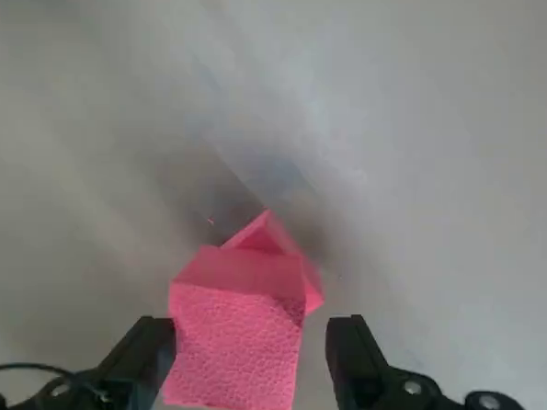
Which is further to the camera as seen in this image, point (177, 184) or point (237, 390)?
point (177, 184)

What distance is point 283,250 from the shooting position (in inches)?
8.85

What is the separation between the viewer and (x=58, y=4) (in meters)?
0.249

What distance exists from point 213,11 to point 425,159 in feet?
0.596

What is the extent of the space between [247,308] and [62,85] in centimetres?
22.2

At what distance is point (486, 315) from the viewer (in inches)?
10.73

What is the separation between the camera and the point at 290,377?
0.150m

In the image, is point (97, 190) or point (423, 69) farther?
point (97, 190)

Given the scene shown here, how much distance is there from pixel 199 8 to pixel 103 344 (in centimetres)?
26.9

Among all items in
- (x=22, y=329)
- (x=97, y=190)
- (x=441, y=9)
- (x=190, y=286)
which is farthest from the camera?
(x=22, y=329)

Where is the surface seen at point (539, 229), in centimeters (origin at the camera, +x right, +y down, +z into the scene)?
(19.8, 1.8, 26.0)

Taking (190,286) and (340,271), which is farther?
(340,271)

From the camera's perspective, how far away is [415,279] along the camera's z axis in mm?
270

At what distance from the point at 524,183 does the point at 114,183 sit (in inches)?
11.91

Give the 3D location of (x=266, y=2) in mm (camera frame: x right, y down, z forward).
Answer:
(-5, -139, 244)

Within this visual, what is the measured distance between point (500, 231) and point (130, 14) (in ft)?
1.016

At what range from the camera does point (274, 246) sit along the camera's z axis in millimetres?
220

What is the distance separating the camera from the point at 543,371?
278 millimetres

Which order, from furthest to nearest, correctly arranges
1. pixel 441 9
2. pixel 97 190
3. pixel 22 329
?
1. pixel 22 329
2. pixel 97 190
3. pixel 441 9

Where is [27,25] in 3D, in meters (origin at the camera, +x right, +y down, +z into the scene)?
(-0.174, -0.127, 0.253)

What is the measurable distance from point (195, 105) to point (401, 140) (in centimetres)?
15.0

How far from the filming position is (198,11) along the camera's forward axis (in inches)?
9.71

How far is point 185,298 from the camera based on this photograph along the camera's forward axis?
0.148 meters
